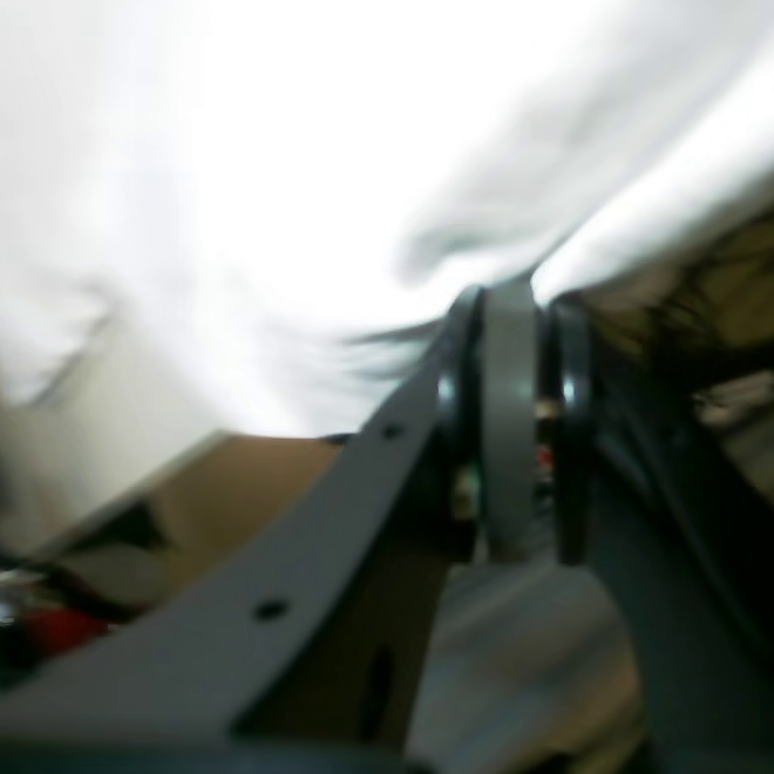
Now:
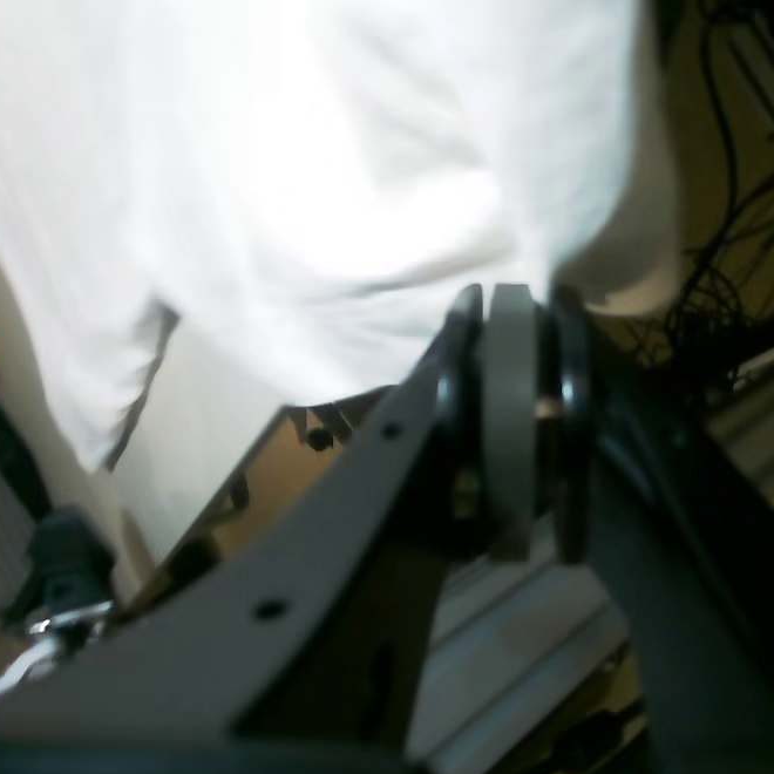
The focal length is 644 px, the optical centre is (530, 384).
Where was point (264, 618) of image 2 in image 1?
on the gripper
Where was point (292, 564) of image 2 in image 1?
on the gripper
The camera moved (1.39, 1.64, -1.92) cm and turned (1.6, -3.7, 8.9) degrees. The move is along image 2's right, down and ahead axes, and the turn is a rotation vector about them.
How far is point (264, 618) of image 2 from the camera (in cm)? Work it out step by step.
In image 1: it moves with the camera, so can't triangulate
Estimated depth ≈ 5.8 cm
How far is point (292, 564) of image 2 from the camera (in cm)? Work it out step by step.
In image 1: it moves with the camera, so can't triangulate
Estimated depth ≈ 6.3 cm
